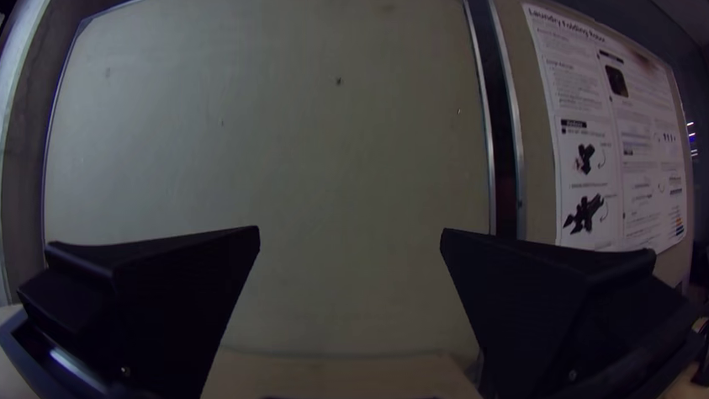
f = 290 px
i need the depth for the spot at (438, 311)
I need it in centimeters. Use a full sentence.

The spot at (438, 311) has a depth from the camera of 65.1 cm.

Please report the distance between the lens and the spot at (408, 360). I need it in centimeters. Use a full sentence.

Looking through the camera, the spot at (408, 360) is about 59.5 cm away.

Please give distance of the spot at (551, 94) from the spot at (468, 28). I need it in centimeters. Use a full sentence.

The segment joining the spot at (551, 94) and the spot at (468, 28) has a length of 31.7 cm.

Please tell me the depth of the spot at (468, 28) as seen from the camera. I need it in centimeters. Use a full sentence.

The distance between the lens and the spot at (468, 28) is 68.3 cm.

How far off is the spot at (241, 385) from whoever took this picture? I need it in centimeters. Use a full sentence.

The range from the camera to the spot at (241, 385) is 45.7 cm.

Along the viewing direction, how far away is the spot at (551, 94)? I need it in centimeters. Use a full sentence.

From the lens, the spot at (551, 94) is about 65.9 cm away.

For this image, determine the depth of the spot at (158, 3). I need it in centimeters. Use a full sentence.

The distance from the camera to the spot at (158, 3) is 64.7 cm.

Distance of the spot at (493, 69) from camera < 86 cm? True or false?

True

